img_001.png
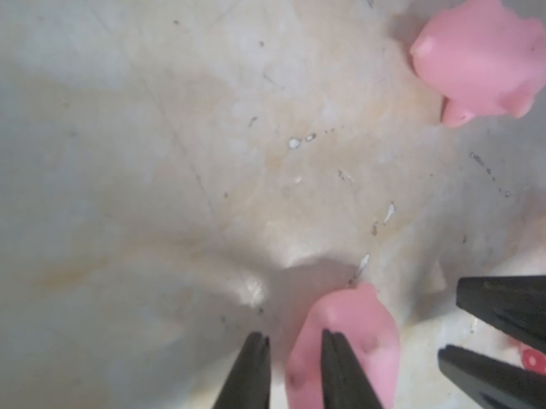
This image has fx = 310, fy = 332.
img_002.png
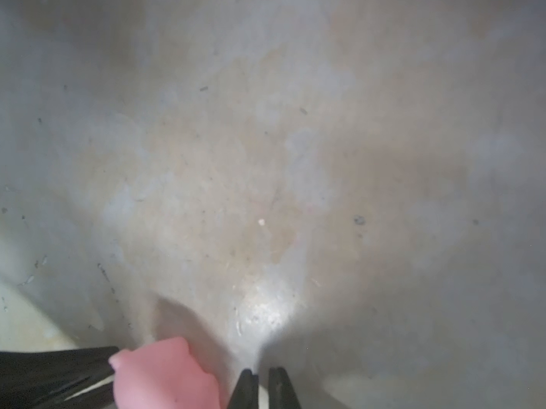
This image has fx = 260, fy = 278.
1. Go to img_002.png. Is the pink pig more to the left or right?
left
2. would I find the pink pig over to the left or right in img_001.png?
right
